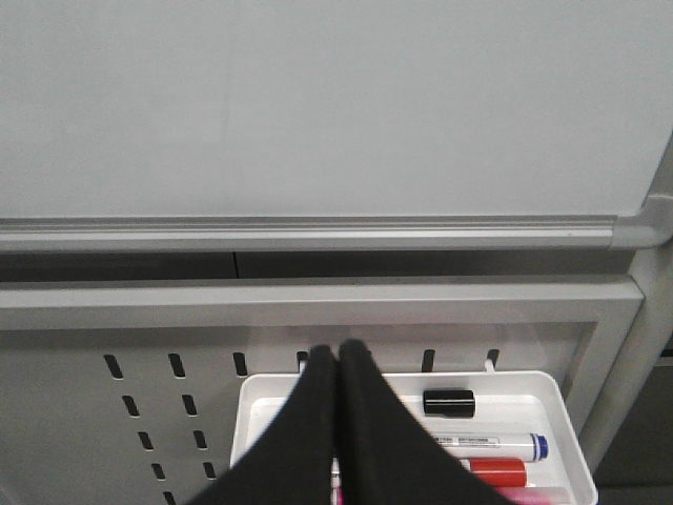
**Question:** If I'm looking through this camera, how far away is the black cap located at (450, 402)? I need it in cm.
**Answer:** About 33.3 centimeters.

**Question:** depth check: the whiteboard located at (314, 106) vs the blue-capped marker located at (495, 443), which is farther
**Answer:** The blue-capped marker.

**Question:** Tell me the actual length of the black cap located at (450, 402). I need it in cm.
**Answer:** About 3.2 centimeters.

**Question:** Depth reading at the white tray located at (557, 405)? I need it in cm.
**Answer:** About 32.1 centimeters.

